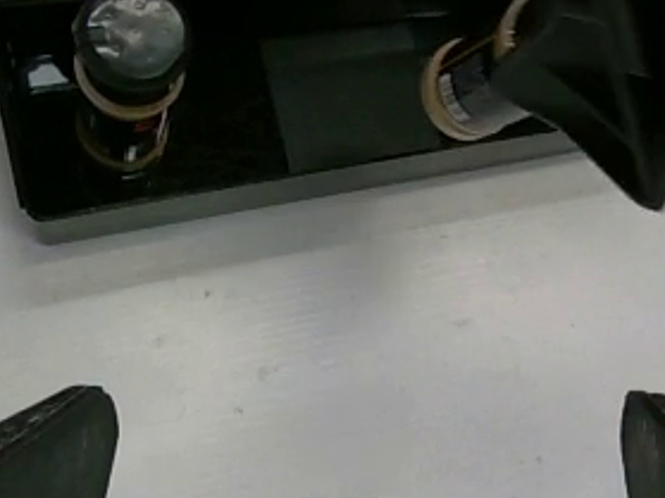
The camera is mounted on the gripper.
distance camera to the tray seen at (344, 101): 470 mm
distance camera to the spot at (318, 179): 423 mm
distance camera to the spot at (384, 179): 453 mm
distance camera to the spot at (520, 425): 458 mm
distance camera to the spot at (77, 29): 336 mm
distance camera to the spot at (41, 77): 434 mm
